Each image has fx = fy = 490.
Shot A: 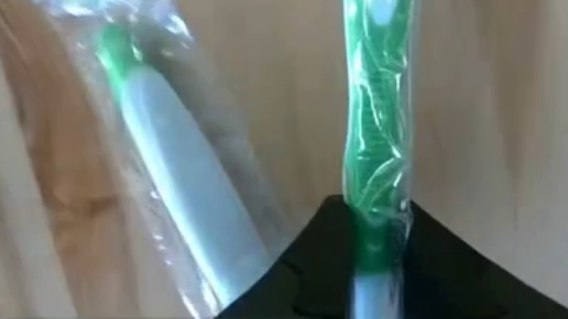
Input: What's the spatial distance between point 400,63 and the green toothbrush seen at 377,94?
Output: 0.3 in
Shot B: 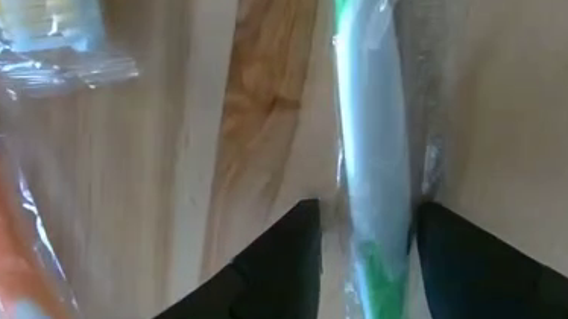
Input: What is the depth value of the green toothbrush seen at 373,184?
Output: 3.7 in
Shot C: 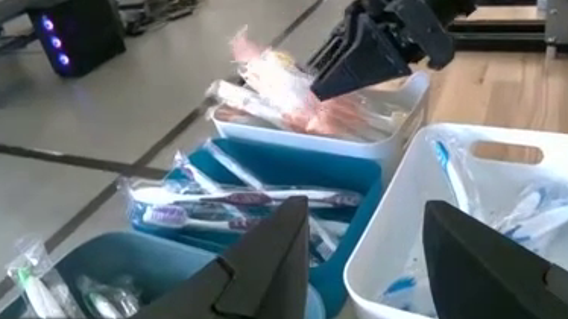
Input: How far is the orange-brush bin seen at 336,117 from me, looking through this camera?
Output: 19.5 in
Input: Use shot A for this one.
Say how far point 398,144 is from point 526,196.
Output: 1.5 in
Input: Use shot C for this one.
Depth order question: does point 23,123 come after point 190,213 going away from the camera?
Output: Yes
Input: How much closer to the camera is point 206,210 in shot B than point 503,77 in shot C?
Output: 19.8 in
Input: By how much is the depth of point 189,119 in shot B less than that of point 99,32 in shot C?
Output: 132.4 in
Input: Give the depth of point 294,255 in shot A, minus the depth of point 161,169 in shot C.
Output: -86.5 in
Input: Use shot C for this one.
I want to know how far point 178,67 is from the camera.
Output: 127.8 in
